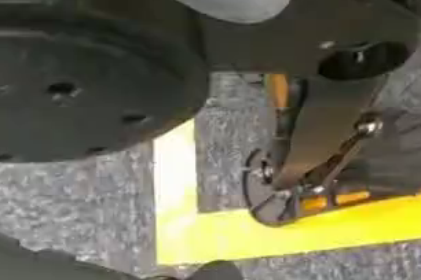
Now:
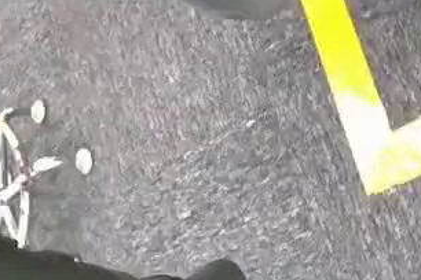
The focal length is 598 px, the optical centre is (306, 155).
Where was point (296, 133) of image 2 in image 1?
[109, 185]
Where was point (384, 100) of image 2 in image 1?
[199, 184]
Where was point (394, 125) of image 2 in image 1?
[200, 209]
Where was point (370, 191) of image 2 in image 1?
[161, 262]
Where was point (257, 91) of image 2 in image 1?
hidden
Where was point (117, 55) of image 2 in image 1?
out of view
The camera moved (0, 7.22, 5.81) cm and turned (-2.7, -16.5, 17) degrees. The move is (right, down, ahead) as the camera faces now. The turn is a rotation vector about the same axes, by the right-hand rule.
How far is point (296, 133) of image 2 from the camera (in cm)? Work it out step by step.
Match in image 1: (109, 185)
Lens distortion: small
Corrected for the turn = (109, 185) rotated by (2.7, 16.5, -17) degrees = (298, 185)
Parallax in y = 185 - 133 = 52 px
Pixels from centre = 185 - 155 = 30 px
Depth = (focal length × move down - pixels from centre × move ahead) / parallax = (598 × 7.22 - 30 × 5.81) / 52 = (4317.56 - 174.3) / 52 = 4143.26 / 52 = 79.7 cm
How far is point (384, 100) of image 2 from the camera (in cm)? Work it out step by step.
Match in image 1: (199, 184)
Lens distortion: small
Corrected for the turn = (199, 184) rotated by (2.7, 16.5, -17) degrees = (379, 160)
Parallax in y = 160 - 100 = 60 px
Pixels from centre = 160 - 155 = 5 px
Depth = (focal length × move down - pixels from centre × move ahead) / parallax = (598 × 7.22 - 5 × 5.81) / 60 = (4317.56 - 29.05) / 60 = 4288.51 / 60 = 71.5 cm
